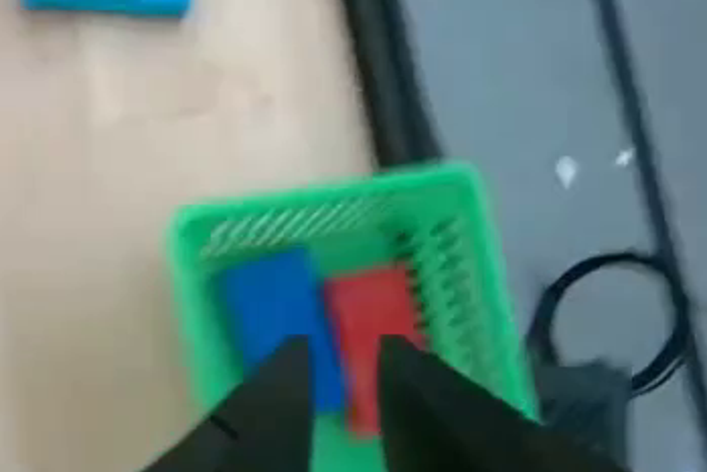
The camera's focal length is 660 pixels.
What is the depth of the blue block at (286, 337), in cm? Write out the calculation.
Physical span ~ 3.6 cm
Edges: (237, 350), (329, 326)
Span in the image = sqrt((329 - 237)**2 + (350 - 326)**2) = 95 px
Distance = focal length * physical span / span in the image = 660 * 3.6 / 95 = 25.0 cm
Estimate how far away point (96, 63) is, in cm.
25.5
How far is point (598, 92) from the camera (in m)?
1.342
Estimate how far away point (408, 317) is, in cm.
25.9
